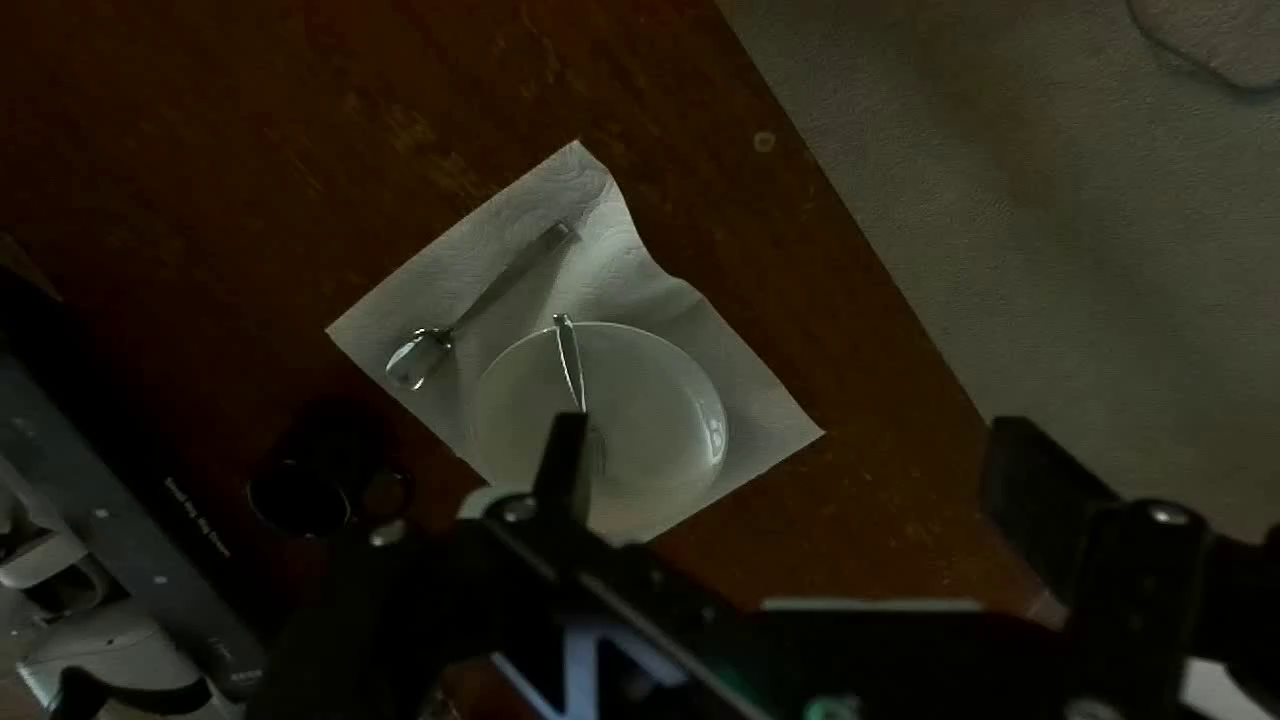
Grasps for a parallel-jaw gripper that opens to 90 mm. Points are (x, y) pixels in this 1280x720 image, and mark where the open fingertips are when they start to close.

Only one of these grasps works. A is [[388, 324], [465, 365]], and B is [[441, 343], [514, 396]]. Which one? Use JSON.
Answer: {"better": "A", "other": "finger_hits_object"}

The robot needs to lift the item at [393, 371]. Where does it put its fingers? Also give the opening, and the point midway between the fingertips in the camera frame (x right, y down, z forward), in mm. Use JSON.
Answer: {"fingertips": [[392, 337], [444, 375]], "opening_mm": 53, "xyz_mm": [-192, -6, 620]}

